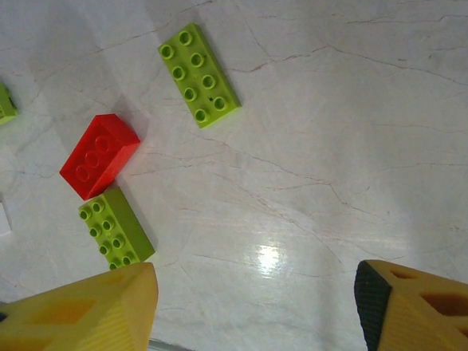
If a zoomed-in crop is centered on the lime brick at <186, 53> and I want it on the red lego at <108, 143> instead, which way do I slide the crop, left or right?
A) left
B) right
A)
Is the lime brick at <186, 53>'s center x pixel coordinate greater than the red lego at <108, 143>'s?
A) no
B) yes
B)
